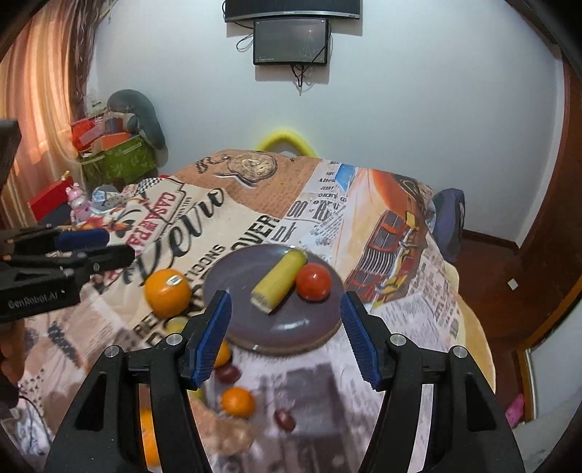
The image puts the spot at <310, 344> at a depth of 0.23 metres.
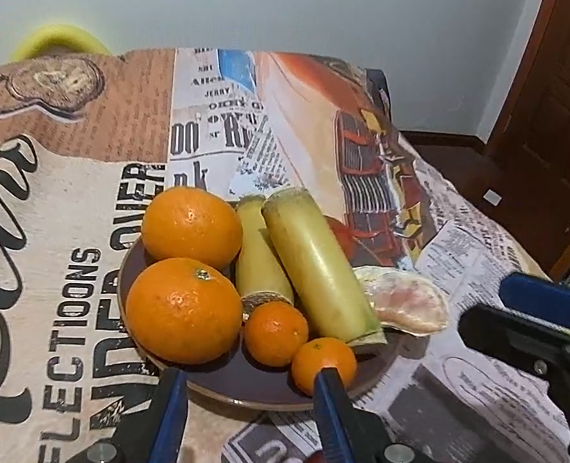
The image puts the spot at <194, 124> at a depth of 0.42 metres.
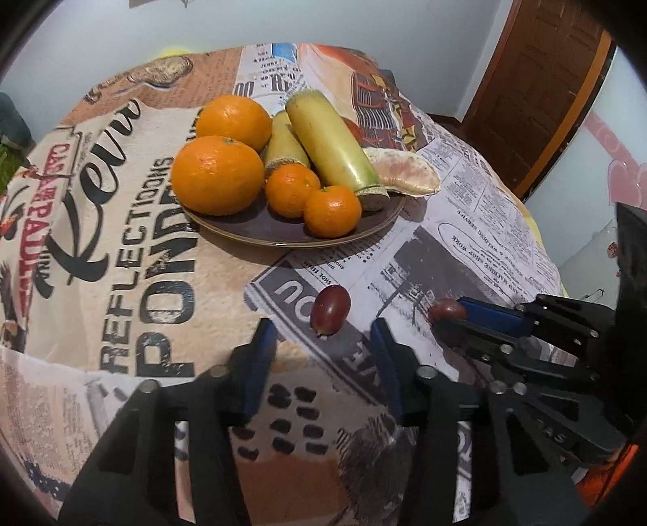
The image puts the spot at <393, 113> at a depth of 0.31 metres.
